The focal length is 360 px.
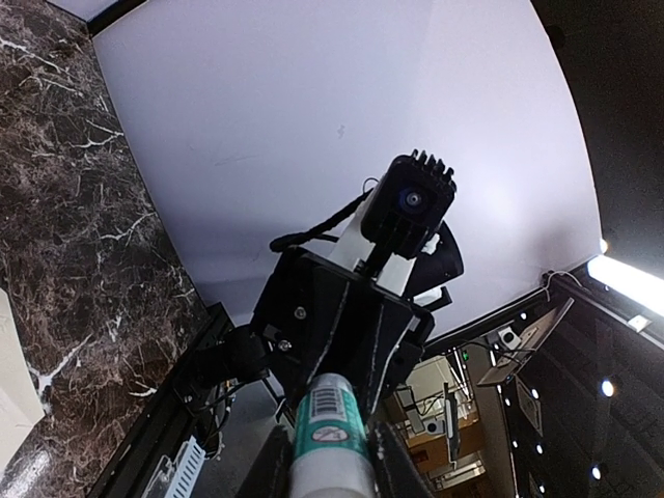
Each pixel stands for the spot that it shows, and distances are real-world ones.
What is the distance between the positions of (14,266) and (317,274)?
334 mm

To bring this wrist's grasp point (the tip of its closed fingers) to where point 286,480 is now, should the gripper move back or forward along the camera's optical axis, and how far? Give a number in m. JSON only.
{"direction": "back", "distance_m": 0.021}

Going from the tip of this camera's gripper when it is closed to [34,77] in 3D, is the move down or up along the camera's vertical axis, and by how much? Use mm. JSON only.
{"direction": "up", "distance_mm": 313}

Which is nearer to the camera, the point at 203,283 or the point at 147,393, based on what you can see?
the point at 147,393

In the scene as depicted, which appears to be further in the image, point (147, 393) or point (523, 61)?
point (523, 61)

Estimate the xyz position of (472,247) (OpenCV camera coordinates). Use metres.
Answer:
(0.323, -0.006, 0.726)

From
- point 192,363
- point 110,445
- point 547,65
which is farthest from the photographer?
point 547,65

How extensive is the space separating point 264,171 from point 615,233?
107.43 inches

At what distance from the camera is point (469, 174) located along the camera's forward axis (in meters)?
0.691

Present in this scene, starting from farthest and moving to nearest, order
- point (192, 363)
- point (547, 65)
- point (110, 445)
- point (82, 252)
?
point (547, 65)
point (192, 363)
point (82, 252)
point (110, 445)

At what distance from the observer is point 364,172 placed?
2.277ft

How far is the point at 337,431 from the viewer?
0.087m

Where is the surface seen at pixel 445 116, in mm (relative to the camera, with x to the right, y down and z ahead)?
(250, -273, 664)

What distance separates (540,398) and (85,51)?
5491 mm

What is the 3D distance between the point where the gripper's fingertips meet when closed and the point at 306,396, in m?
0.027

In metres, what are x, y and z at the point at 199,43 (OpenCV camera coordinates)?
(-0.261, -0.438, 0.635)

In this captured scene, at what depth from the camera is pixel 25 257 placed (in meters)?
0.295

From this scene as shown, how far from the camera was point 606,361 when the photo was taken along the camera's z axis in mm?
2615

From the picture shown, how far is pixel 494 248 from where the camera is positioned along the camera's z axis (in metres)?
0.725

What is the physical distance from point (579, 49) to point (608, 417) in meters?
3.539

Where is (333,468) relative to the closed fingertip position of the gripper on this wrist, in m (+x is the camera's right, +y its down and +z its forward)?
(0.000, -0.006, -0.024)

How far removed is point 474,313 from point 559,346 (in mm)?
3863

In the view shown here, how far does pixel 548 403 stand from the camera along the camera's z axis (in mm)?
3784

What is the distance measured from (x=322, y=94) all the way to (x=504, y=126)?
1.286ft

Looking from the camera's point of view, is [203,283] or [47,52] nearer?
[47,52]

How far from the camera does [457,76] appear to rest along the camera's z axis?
64.3cm

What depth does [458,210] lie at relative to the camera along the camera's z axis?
0.710m
